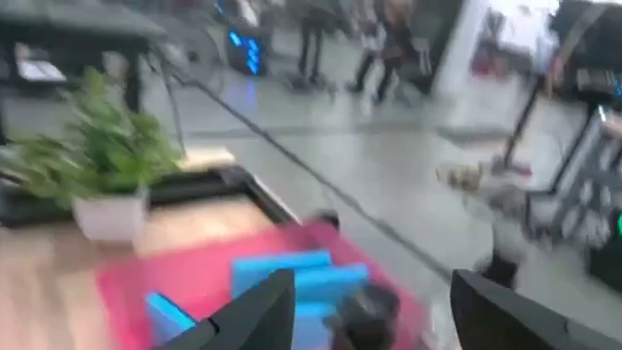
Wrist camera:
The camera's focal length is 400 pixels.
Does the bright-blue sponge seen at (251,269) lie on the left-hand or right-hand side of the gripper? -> left
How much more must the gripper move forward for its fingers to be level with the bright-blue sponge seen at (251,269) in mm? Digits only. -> 251
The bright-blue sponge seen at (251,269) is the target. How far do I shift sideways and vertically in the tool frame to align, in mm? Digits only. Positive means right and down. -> -94, 130
